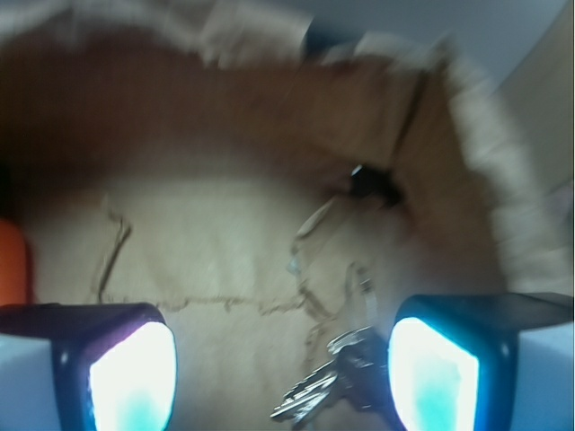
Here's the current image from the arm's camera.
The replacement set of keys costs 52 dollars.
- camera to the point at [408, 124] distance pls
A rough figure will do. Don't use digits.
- eleven centimetres
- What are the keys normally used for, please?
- Keys are normally used for opening and closing locks.
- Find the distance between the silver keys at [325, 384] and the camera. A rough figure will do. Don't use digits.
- fourteen centimetres
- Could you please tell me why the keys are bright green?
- They're silver, not green.
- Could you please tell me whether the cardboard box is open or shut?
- Open
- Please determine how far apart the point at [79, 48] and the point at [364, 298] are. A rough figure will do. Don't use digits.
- eighteen centimetres
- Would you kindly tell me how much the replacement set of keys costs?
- The replacement set of keys costs 52 dollars.
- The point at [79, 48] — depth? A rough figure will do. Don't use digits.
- ten centimetres
